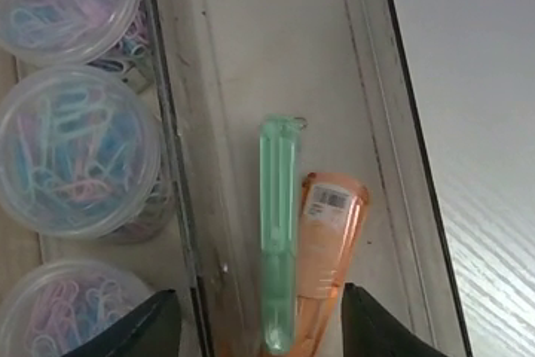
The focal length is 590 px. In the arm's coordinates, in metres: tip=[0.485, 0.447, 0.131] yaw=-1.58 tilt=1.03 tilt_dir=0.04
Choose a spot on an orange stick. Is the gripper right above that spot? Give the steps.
Orange stick: at (318, 272)
Spot straight below the gripper: (282, 305)
Error right in the image: about 0.013 m
Error up in the image: about 0.012 m
Image right, in the arm's axes = (cos(yaw), sin(yaw)) = (cos(-1.58), sin(-1.58)) = (-0.009, -1.000)
Image up, in the arm's axes = (-sin(yaw), cos(yaw)) = (1.000, -0.009)
Move = error right * image right + error up * image up = 0.013 * (-0.009, -1.000) + 0.012 * (1.000, -0.009) = (0.012, -0.013) m
New position = tip + move = (0.485, 0.447) + (0.012, -0.013) = (0.497, 0.434) m
Length of the move = sqrt(0.012^2 + (-0.013)^2) = 0.018 m
Lined up (within 0.02 m)? 0.018 < 0.02, so yes
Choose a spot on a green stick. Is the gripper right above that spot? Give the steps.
Green stick: at (275, 235)
Spot straight below the gripper: (282, 305)
Error right in the image: about -0.001 m
Error up in the image: about 0.024 m
Image right, in the arm's axes = (cos(yaw), sin(yaw)) = (cos(-1.58), sin(-1.58)) = (-0.009, -1.000)
Image up, in the arm's axes = (-sin(yaw), cos(yaw)) = (1.000, -0.009)
Move = error right * image right + error up * image up = -0.001 * (-0.009, -1.000) + 0.024 * (1.000, -0.009) = (0.024, 0.001) m
New position = tip + move = (0.485, 0.447) + (0.024, 0.001) = (0.509, 0.448) m
Length of the move = sqrt(0.024^2 + 0.001^2) = 0.024 m
Lined up (within 0.02 m)? 0.024 >= 0.02, so no
